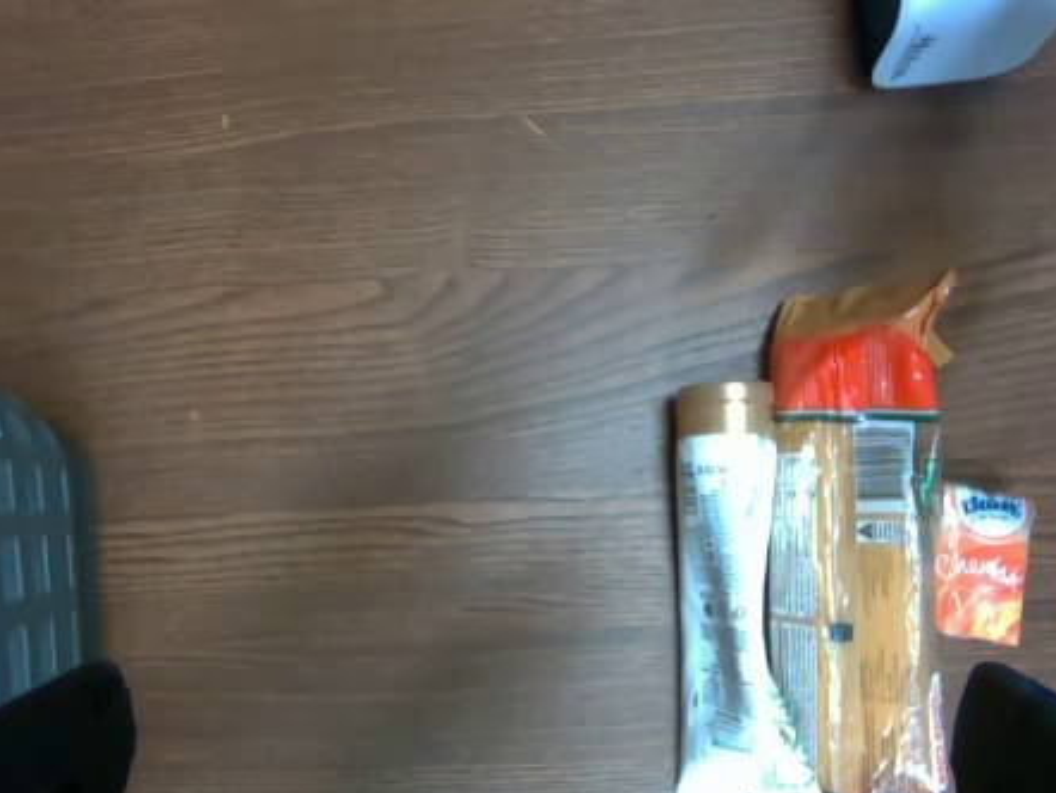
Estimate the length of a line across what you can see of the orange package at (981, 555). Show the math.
Real size ≈ 7.0 cm
Endpoints: (972, 635), (989, 493)
Apparent size = √((989 - 972)² + (635 - 493)²) = 143 px
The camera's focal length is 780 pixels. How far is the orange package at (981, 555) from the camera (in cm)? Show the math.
Depth = focal length × real size / apparent size = 780 × 7.0 / 143 = 38.2 cm
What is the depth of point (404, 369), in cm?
42.0
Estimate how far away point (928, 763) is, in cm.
9.1
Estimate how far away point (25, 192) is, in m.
0.432
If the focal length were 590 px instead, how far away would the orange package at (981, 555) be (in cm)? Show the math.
Depth = focal length × real size / apparent size = 590 × 7.0 / 143 = 28.9 cm
